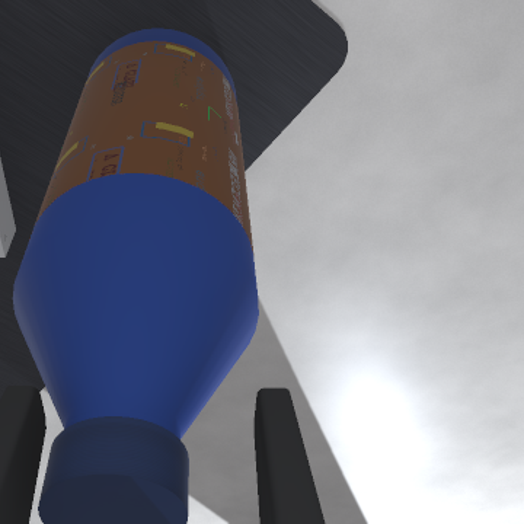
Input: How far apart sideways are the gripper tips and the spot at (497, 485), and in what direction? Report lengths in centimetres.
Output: right: 23.9 cm
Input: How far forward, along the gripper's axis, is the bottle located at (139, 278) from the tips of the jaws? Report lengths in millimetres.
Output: 17 mm
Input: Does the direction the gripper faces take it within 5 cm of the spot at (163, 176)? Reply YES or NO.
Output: YES
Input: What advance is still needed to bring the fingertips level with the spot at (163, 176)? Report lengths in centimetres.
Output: 5.0 cm
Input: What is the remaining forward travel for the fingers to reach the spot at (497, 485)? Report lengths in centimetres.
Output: 17.1 cm
